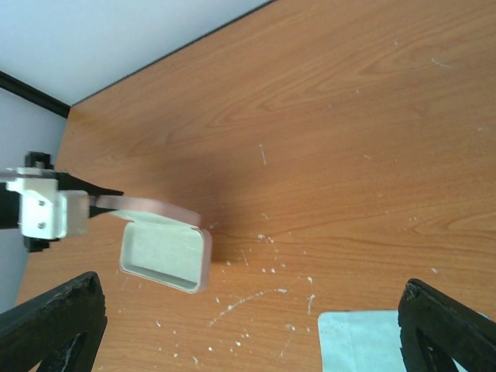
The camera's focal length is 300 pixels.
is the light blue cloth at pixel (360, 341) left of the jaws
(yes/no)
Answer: No.
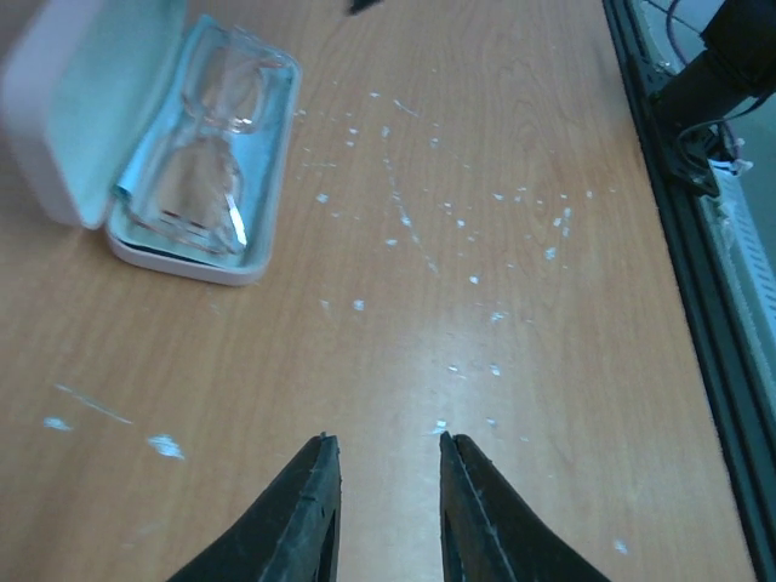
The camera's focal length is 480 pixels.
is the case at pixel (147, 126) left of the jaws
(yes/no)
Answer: Yes.
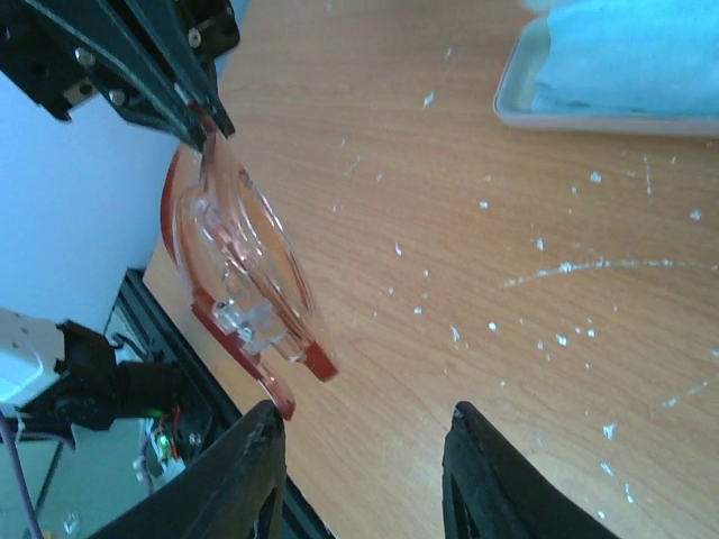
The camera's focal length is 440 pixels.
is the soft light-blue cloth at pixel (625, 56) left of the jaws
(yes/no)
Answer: No.
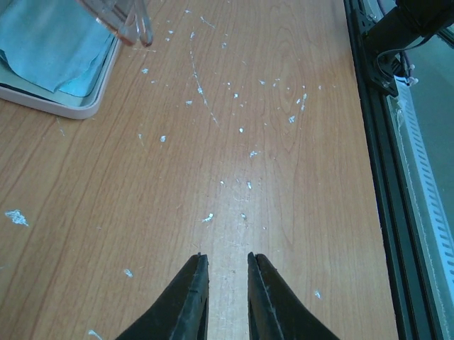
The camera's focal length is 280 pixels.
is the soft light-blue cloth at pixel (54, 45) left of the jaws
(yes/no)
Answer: Yes.
